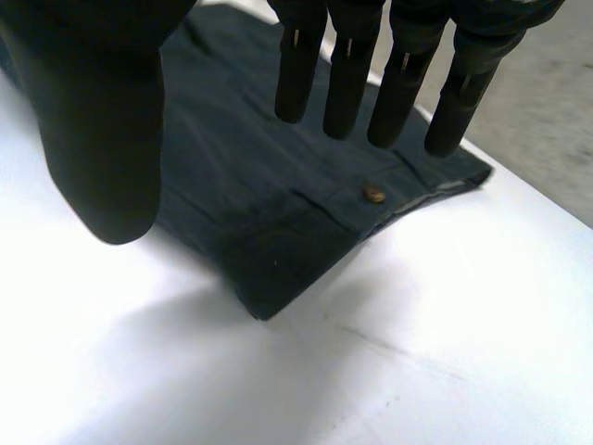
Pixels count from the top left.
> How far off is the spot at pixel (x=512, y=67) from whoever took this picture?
Roughly 550 mm
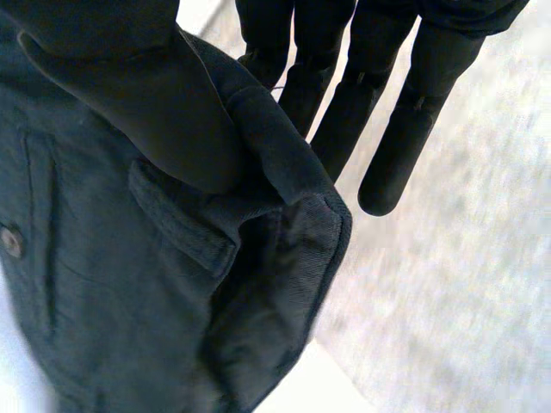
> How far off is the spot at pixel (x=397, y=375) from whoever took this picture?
Roughly 630 mm
